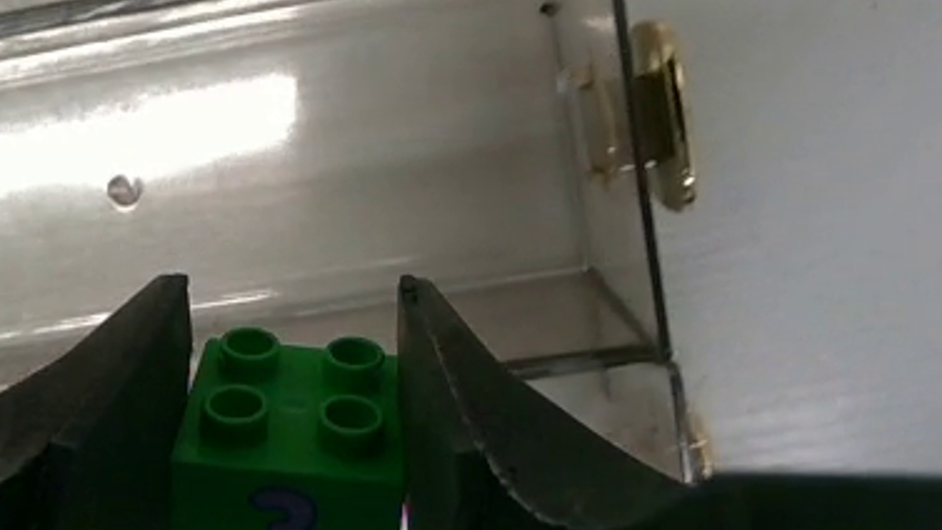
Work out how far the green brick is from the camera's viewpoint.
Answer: The camera is 12.8 cm from the green brick.
